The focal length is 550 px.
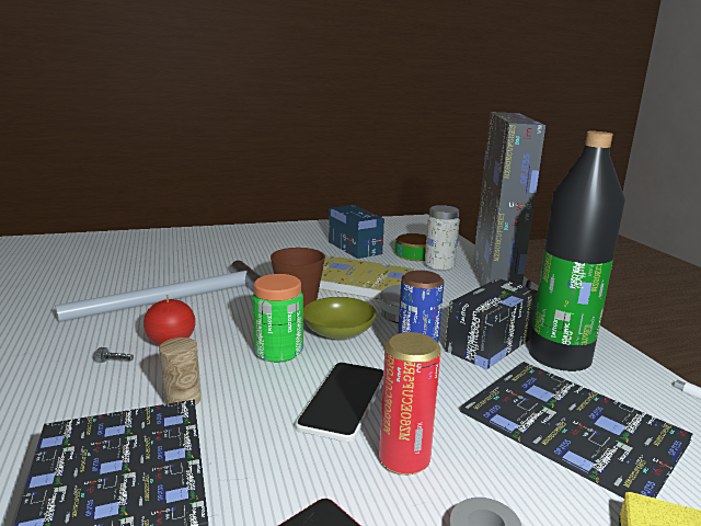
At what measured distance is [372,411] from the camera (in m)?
0.641

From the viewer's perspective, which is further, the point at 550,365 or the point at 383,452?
the point at 550,365

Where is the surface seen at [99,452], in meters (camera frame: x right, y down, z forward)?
(-0.221, 0.167, 0.506)

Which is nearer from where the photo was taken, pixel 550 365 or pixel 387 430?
pixel 387 430

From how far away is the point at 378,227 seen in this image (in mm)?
1124

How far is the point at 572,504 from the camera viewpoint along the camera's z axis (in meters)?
0.507

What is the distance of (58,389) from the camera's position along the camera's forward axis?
676 mm

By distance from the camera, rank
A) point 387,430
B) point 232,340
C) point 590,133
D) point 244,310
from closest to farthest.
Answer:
1. point 387,430
2. point 590,133
3. point 232,340
4. point 244,310

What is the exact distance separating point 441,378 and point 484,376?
0.058 metres

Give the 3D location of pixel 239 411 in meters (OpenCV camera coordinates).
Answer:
(-0.126, 0.169, 0.639)

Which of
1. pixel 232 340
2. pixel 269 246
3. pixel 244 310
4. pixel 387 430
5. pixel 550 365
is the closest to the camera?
pixel 387 430

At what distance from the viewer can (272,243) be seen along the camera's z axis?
3.926ft

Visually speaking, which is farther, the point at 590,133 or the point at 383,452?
the point at 590,133

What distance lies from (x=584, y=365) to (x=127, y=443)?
0.561 metres

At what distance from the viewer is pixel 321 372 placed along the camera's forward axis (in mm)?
720

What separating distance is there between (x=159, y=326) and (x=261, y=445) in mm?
247

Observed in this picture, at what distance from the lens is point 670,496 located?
0.516m

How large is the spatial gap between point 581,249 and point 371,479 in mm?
375

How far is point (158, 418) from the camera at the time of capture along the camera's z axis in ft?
1.811

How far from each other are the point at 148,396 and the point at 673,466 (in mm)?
579

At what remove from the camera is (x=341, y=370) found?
2.321ft

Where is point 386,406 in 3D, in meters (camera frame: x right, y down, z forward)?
(0.034, 0.136, 0.528)

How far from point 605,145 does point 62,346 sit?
0.747 metres
